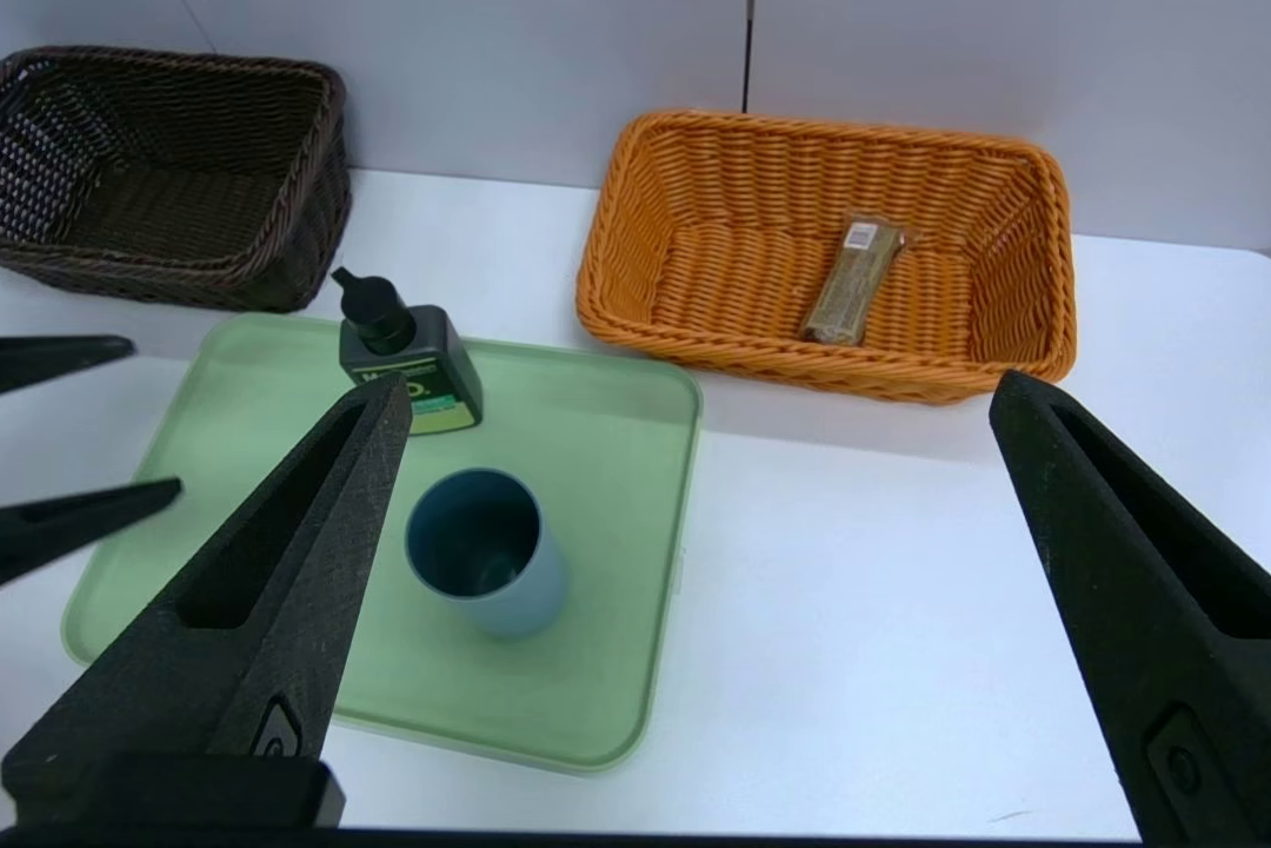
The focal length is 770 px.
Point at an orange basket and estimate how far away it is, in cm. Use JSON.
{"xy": [733, 192], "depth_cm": 57.5}
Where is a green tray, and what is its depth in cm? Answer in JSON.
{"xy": [539, 699], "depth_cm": 45.0}
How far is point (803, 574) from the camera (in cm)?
47.5
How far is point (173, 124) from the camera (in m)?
0.632
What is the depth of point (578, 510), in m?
0.504
